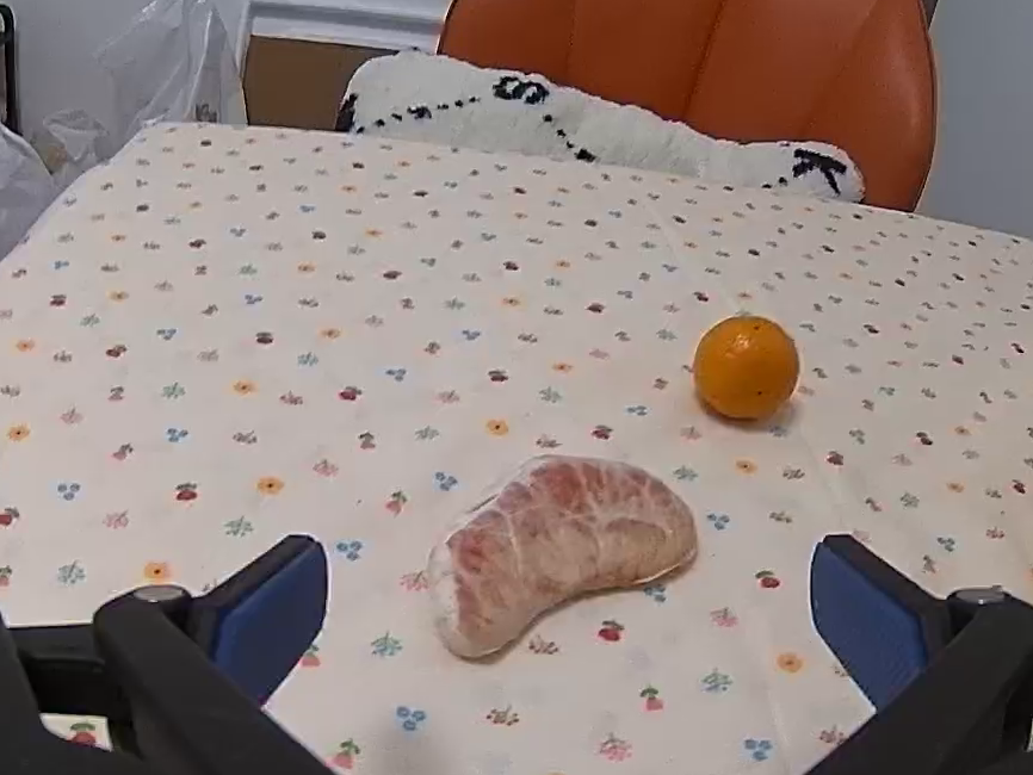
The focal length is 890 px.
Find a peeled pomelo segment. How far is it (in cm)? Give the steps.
Position in the image: (562, 552)
Opposite edges: (517, 471), (578, 601)
Size in the image = √((578 - 517)² + (601 - 471)²) = 144 px
Real size ≈ 4.1 cm
Depth = focal length × real size / size in the image = 890 × 4.1 / 144 = 25.3 cm
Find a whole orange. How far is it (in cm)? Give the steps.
Position in the image: (747, 367)
Opposite edges: (746, 314), (746, 425)
Size in the image = 425 - 314 = 111 px
Real size ≈ 4.1 cm
Depth = focal length × real size / size in the image = 890 × 4.1 / 111 = 32.9 cm
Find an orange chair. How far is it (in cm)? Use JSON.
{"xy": [697, 31], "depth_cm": 83.9}
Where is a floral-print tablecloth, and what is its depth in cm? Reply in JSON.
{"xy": [297, 305], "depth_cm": 33.9}
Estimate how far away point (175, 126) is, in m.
0.47
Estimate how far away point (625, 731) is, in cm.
20.9
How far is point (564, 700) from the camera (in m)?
0.21
